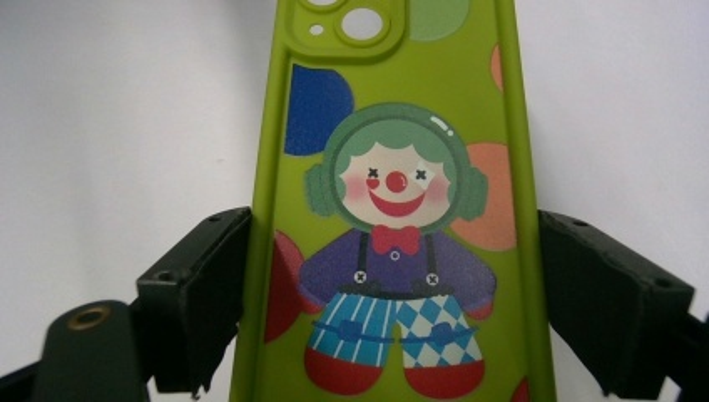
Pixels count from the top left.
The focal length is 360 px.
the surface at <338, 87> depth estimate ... 9.7 cm
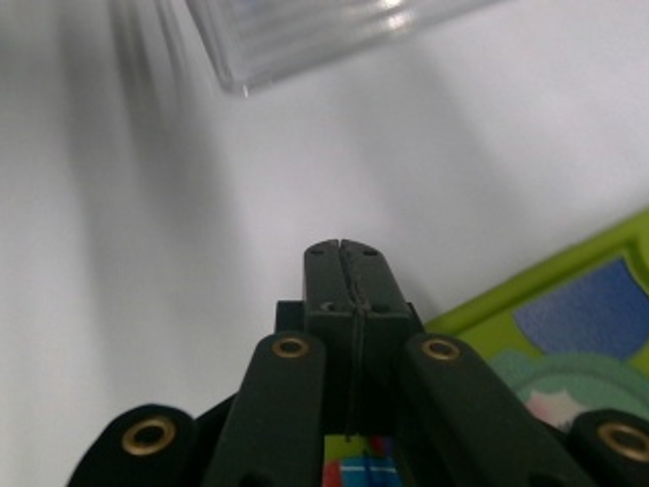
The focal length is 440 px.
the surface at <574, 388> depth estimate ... 8.7 cm
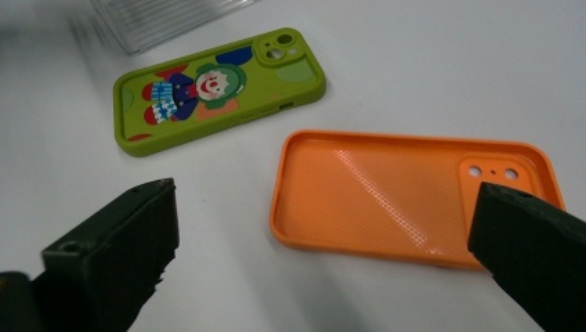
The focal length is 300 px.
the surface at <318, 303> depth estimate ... 15.4 cm
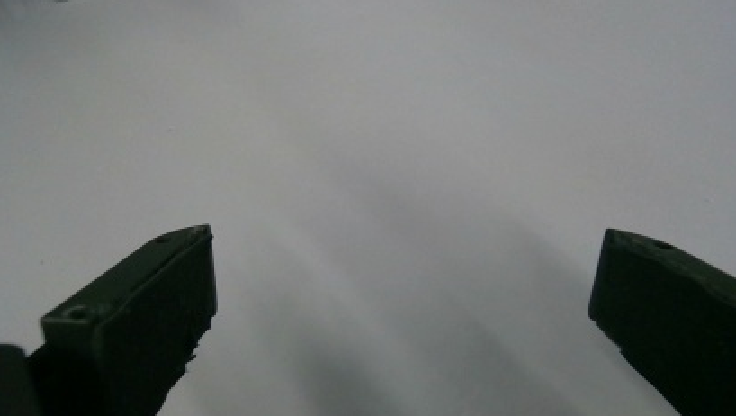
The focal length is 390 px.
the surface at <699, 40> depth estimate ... 20.2 cm
